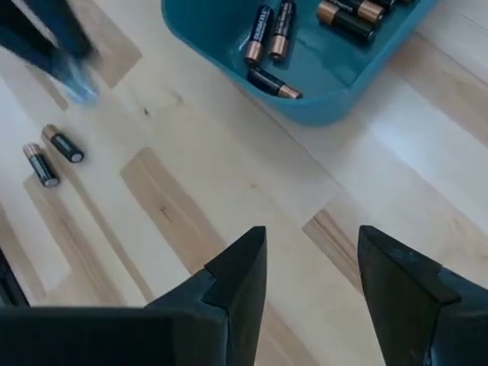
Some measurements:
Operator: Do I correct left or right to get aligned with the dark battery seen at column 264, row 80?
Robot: left
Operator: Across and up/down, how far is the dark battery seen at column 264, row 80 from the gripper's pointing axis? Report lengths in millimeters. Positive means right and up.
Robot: [-22, 43]
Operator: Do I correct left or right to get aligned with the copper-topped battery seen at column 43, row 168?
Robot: left
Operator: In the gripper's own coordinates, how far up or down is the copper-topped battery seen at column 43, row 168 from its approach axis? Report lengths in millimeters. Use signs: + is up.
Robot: -36
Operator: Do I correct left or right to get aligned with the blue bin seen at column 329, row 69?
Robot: right
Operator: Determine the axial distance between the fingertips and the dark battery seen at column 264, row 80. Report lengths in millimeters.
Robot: 177
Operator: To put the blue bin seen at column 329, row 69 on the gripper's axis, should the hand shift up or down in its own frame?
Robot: up
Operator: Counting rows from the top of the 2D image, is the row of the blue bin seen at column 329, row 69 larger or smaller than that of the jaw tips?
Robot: smaller
